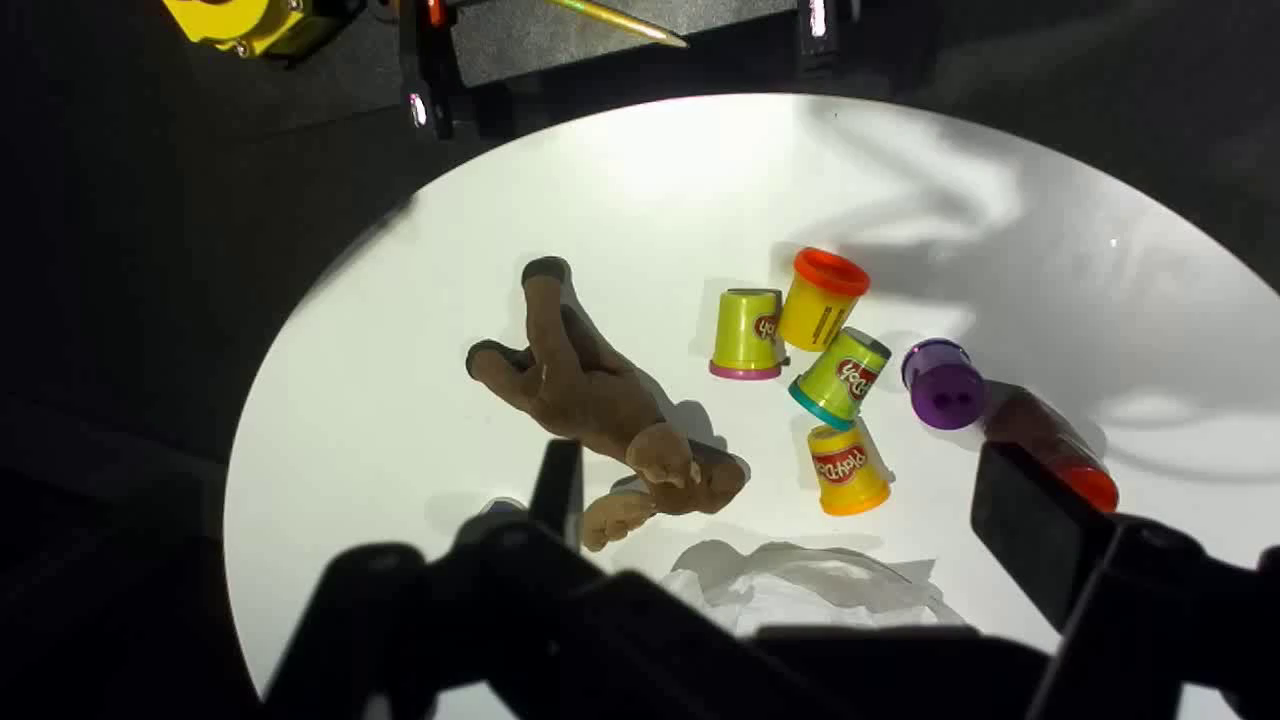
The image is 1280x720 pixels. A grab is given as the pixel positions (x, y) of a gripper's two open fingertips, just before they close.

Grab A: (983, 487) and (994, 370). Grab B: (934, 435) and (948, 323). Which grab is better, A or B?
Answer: B

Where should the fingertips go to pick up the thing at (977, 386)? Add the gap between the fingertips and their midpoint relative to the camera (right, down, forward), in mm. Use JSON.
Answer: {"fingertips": [[892, 401], [992, 360]], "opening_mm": 67, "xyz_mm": [199, 11, 491]}

